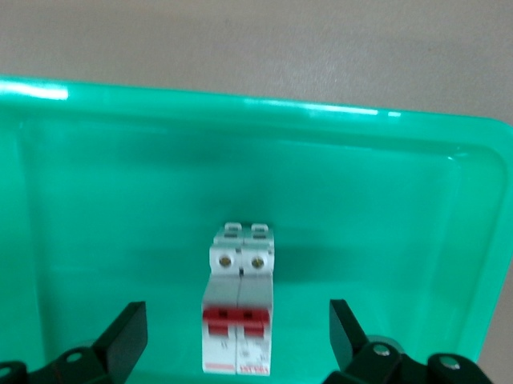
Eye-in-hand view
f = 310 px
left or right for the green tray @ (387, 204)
Right

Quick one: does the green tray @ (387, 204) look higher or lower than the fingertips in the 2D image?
Higher

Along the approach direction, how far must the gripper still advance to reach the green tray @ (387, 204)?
4.1 cm

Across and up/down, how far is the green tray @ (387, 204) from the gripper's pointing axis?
Right 9.5 cm / up 4.8 cm

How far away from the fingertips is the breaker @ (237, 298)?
0.8 cm

